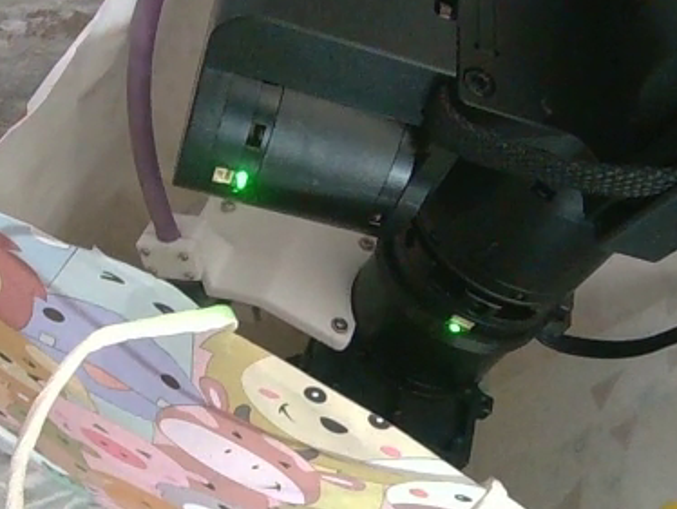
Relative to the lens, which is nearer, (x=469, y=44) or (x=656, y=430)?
(x=469, y=44)

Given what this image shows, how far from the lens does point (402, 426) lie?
0.24 metres

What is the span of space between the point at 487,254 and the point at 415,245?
0.02m

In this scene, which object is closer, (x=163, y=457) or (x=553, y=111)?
(x=553, y=111)

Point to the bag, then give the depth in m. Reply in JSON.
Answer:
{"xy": [257, 455], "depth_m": 0.221}

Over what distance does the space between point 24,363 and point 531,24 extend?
0.616 ft

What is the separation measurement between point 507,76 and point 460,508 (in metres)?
0.12

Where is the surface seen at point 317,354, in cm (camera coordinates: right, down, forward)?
(-0.7, 3.4, 24.0)

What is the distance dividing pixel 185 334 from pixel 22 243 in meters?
0.04

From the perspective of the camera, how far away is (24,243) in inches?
6.65

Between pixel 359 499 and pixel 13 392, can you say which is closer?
pixel 359 499

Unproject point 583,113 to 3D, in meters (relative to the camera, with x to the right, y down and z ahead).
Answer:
(0.050, -0.029, 0.149)

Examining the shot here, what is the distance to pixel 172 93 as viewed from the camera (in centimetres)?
23.7

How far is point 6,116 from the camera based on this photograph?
0.46 metres

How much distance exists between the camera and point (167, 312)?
0.18 m

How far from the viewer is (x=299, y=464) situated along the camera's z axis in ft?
0.69

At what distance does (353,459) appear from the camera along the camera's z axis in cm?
19.6

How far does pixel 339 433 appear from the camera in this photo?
188 mm
